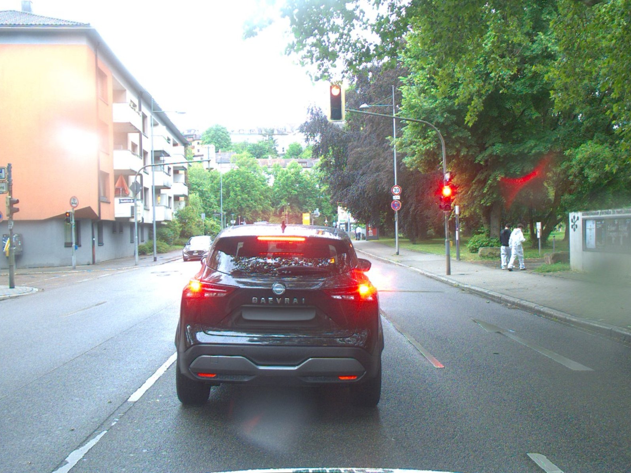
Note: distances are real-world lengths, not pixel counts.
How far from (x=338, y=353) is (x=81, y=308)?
10510mm

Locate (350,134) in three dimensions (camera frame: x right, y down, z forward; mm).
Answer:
(3470, -9828, 64060)

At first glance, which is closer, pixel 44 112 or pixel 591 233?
pixel 591 233

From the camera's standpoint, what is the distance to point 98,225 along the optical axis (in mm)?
36106

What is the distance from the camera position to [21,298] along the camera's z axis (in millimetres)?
17706

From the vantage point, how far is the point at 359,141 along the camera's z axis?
5551cm

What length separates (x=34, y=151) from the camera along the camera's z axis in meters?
33.0

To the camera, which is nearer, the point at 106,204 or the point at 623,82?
the point at 623,82

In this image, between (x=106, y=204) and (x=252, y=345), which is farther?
(x=106, y=204)

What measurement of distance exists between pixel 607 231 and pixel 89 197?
25159mm

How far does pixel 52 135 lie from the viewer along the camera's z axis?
33084 mm

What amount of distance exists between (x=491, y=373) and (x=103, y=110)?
1316 inches

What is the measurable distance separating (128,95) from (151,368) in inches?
1538

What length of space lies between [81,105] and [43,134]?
2384 millimetres

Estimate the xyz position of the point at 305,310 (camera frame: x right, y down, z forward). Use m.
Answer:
(-0.08, 0.57, 5.13)

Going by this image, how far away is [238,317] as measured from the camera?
5.12 metres

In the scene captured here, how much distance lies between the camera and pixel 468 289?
18214 millimetres

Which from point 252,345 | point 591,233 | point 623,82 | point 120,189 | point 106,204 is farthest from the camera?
point 120,189

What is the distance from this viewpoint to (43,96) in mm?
33043

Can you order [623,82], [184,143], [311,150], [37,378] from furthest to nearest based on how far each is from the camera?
[184,143] > [311,150] > [623,82] > [37,378]

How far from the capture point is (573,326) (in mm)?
11204

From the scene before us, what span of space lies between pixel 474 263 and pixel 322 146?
36830 millimetres

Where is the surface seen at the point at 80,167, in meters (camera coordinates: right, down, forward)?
(-12.29, -3.45, 33.20)
